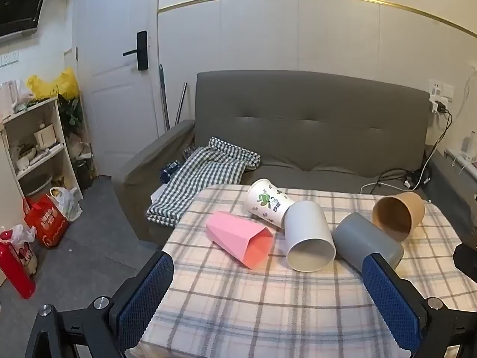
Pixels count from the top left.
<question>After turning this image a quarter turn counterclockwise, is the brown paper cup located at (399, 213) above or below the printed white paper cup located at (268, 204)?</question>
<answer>above</answer>
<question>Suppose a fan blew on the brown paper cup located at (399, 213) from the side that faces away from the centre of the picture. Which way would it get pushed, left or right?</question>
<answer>left</answer>
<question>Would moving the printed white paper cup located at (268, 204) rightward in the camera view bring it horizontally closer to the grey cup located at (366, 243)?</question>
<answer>yes</answer>
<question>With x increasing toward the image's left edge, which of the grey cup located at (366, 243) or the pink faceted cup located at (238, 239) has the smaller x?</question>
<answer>the grey cup</answer>
